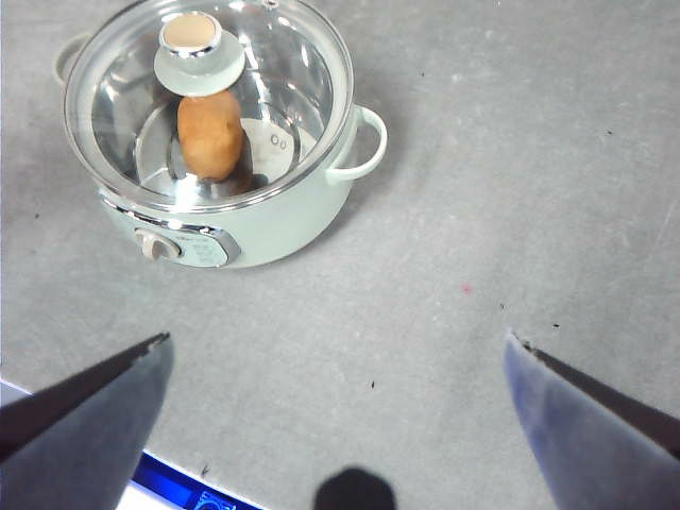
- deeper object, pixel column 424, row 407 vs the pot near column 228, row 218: pixel column 424, row 407
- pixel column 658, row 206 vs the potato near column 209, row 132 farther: pixel column 658, row 206
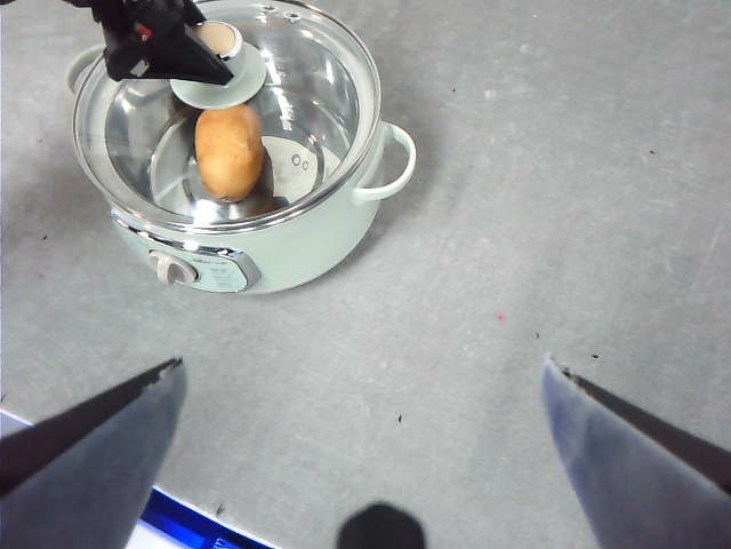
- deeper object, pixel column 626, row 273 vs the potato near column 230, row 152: pixel column 626, row 273
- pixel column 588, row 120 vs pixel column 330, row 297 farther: pixel column 588, row 120
